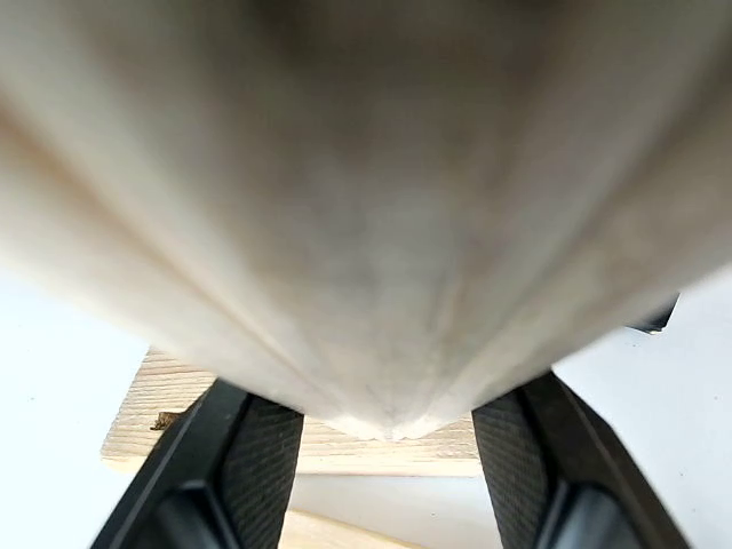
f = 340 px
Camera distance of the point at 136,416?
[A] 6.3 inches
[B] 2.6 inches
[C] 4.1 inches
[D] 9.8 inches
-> [A]
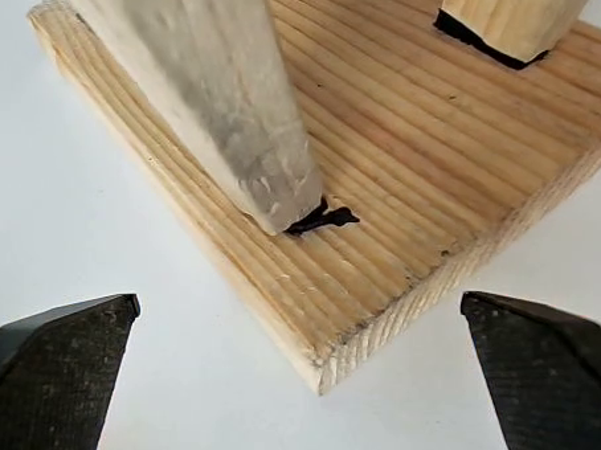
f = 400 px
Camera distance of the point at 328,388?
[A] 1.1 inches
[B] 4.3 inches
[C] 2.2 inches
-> [B]
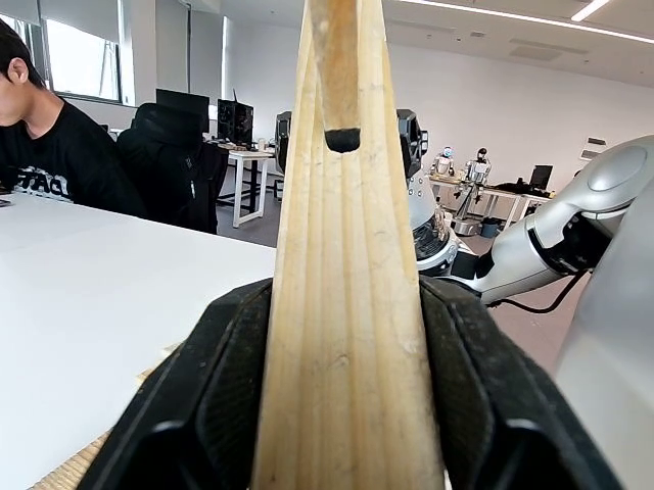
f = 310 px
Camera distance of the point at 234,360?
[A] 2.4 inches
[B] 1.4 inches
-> [A]
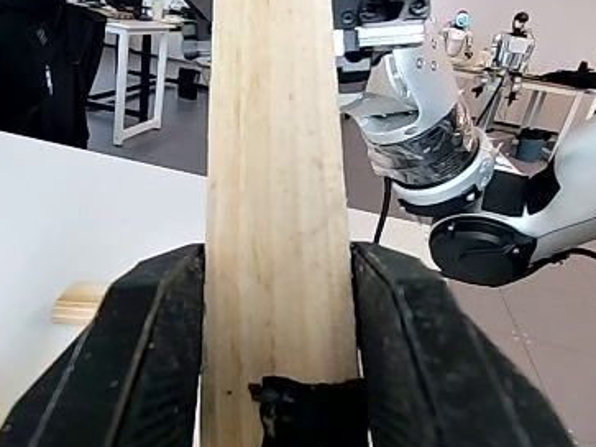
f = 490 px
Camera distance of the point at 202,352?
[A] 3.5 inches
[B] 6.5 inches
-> [A]
